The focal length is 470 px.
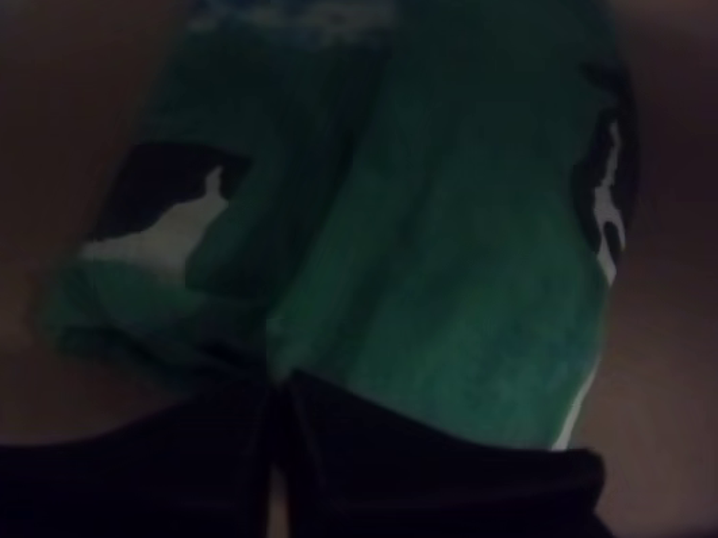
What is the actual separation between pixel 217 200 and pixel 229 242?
23 mm

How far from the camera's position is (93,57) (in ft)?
0.893

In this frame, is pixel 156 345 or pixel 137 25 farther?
pixel 137 25

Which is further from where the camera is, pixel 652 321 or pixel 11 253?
pixel 11 253

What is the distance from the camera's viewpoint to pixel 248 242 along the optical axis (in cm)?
19.7

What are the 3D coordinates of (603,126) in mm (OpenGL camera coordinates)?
(126, 69, -204)

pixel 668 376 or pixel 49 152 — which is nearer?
pixel 668 376

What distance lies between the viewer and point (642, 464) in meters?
0.185

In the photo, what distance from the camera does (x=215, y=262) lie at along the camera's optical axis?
19.1 centimetres

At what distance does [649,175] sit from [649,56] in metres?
0.095

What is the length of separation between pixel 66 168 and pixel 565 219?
0.283 metres

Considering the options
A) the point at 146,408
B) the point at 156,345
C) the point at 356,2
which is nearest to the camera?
the point at 156,345

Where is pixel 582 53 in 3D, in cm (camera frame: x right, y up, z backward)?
(12.9, 11.7, -22.0)

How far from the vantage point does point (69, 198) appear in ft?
0.792

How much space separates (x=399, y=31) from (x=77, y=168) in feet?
0.694

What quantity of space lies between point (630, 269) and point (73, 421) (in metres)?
0.301

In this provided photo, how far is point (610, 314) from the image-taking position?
0.204 meters

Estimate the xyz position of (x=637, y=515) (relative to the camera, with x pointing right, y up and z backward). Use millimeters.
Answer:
(145, -120, -178)

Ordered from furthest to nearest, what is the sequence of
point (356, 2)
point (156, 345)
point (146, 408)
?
point (356, 2) → point (146, 408) → point (156, 345)

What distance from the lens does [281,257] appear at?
0.198 metres

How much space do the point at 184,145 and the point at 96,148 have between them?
0.262 ft

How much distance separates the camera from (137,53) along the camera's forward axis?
26.8cm

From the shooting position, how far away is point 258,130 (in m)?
0.223
